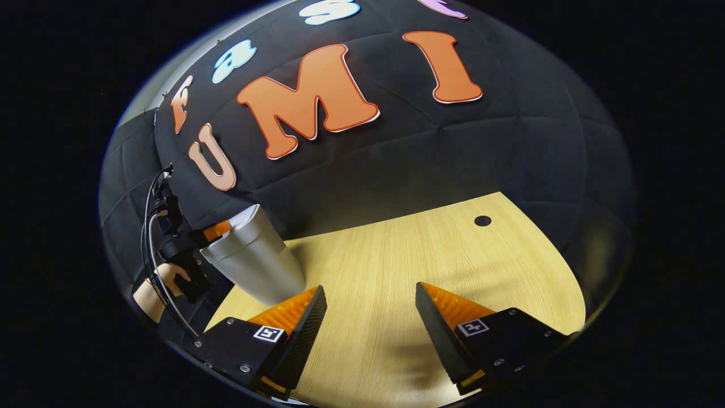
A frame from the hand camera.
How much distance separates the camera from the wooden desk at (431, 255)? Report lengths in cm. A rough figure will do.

43 cm.

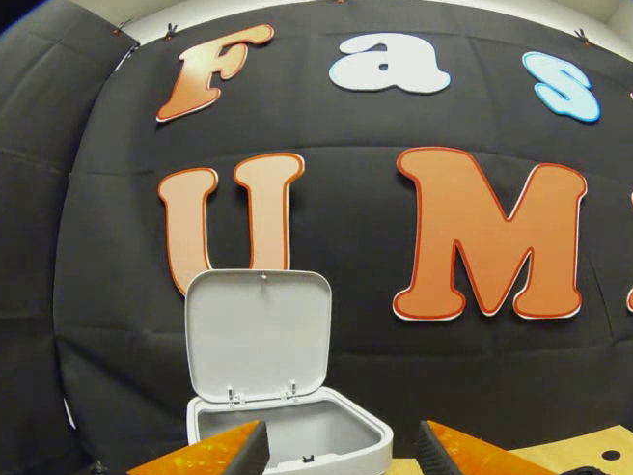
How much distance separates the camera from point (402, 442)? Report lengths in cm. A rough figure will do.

47 cm.

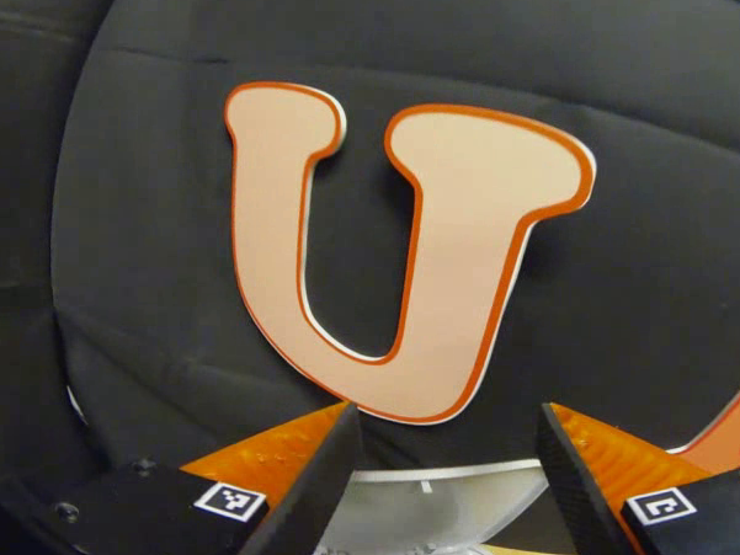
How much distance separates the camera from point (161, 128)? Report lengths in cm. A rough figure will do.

38 cm.

